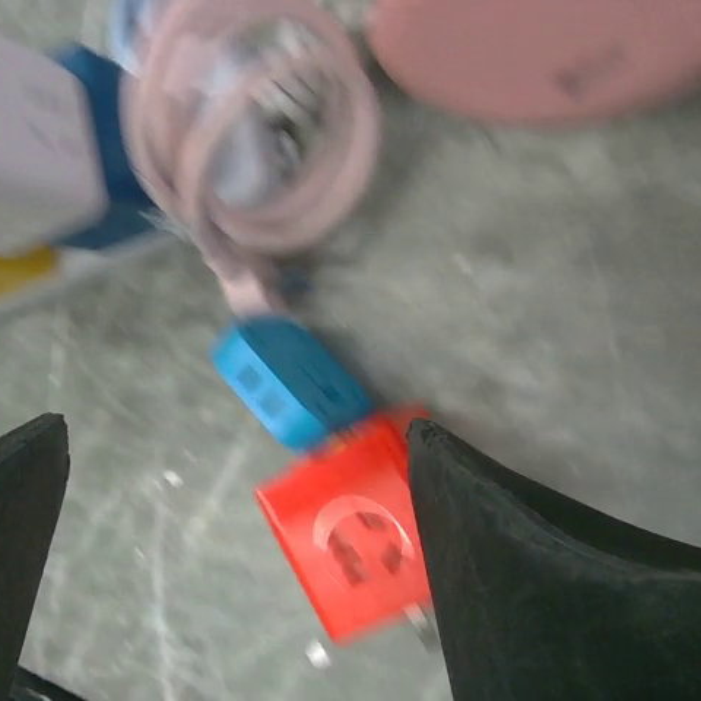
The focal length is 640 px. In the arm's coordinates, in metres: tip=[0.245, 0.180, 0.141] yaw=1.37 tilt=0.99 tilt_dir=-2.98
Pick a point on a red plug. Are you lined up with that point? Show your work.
Red plug: at (336, 504)
Spot straight below the gripper: (401, 397)
Error right in the image: about -0.006 m
Error up in the image: about -0.033 m
Image right, in the arm's axes = (cos(yaw), sin(yaw)) = (cos(1.37), sin(1.37)) = (0.199, 0.980)
Image up, in the arm's axes = (-sin(yaw), cos(yaw)) = (-0.980, 0.199)
Move = error right * image right + error up * image up = -0.006 * (0.199, 0.980) + (-0.033) * (-0.980, 0.199) = (0.031, -0.012) m
New position = tip + move = (0.245, 0.180) + (0.031, -0.012) = (0.276, 0.168) m
Length of the move = sqrt(0.031^2 + (-0.012)^2) = 0.033 m
Lined up (within 0.02 m)? 0.033 >= 0.02, so no
